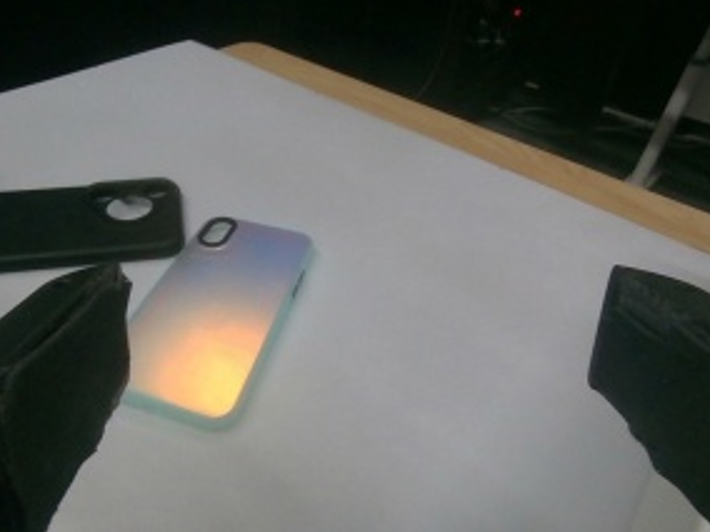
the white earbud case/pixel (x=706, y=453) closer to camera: Not in the image
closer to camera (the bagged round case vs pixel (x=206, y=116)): Bagged round case not found
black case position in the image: (x=38, y=228)
